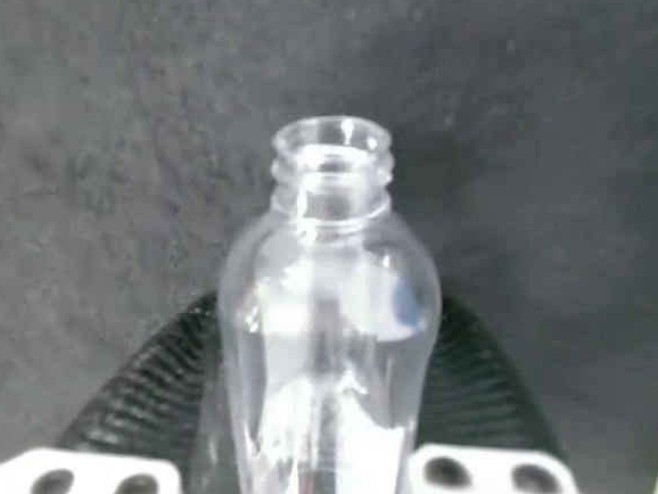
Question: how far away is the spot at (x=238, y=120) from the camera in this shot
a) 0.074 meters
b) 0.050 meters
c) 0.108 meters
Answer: c) 0.108 meters

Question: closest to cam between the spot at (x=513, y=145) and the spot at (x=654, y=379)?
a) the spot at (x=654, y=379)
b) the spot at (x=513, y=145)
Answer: b) the spot at (x=513, y=145)

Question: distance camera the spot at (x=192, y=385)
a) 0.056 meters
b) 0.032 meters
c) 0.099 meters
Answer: c) 0.099 meters

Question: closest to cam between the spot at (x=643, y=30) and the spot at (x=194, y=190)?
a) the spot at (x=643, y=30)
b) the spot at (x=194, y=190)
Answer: a) the spot at (x=643, y=30)

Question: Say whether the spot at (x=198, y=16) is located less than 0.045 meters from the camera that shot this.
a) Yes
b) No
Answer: b) No

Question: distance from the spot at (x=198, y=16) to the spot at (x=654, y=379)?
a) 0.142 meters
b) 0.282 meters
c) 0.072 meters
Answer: a) 0.142 meters

